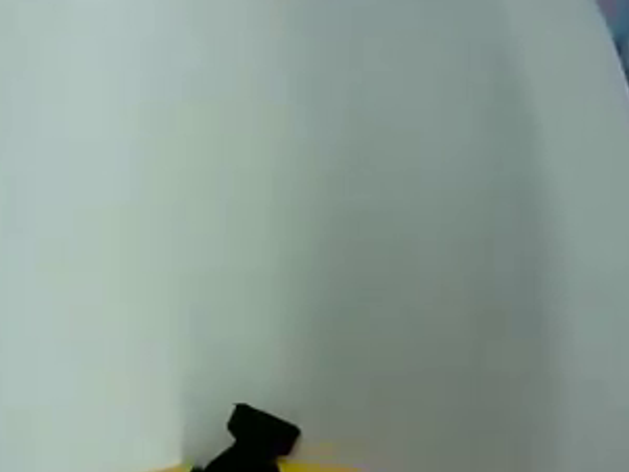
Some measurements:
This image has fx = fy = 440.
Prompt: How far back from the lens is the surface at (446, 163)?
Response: The camera is separated from the surface at (446, 163) by 15.6 cm.

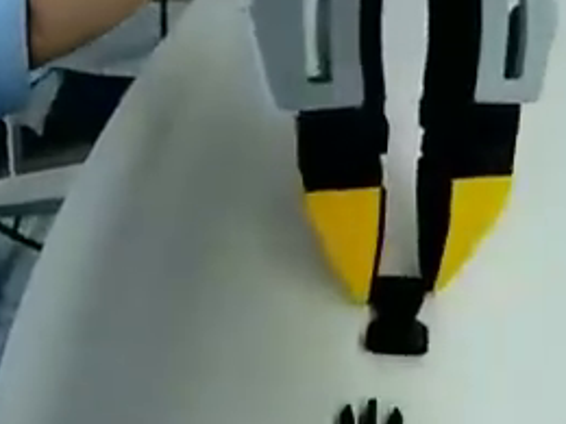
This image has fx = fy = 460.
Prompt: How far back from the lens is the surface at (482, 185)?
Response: The camera is separated from the surface at (482, 185) by 12.7 cm.

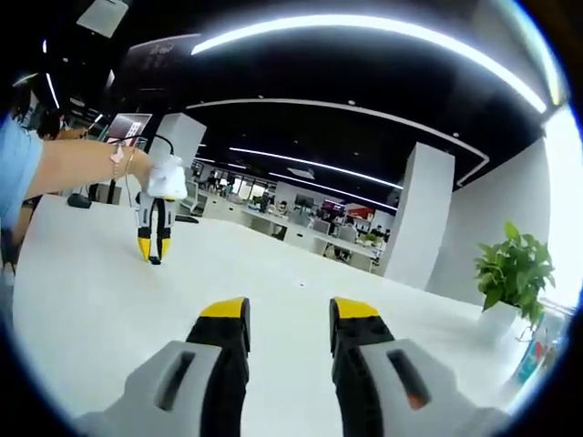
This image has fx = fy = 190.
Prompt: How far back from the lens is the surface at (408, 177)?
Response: The camera is separated from the surface at (408, 177) by 246.7 cm.

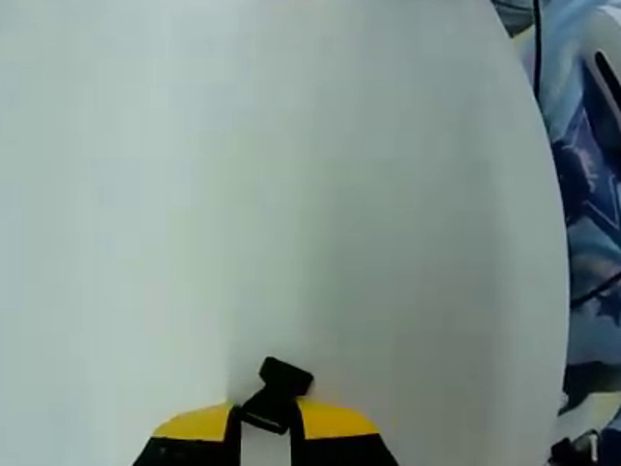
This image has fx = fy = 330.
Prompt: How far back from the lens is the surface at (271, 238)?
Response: The camera is separated from the surface at (271, 238) by 13.8 cm.

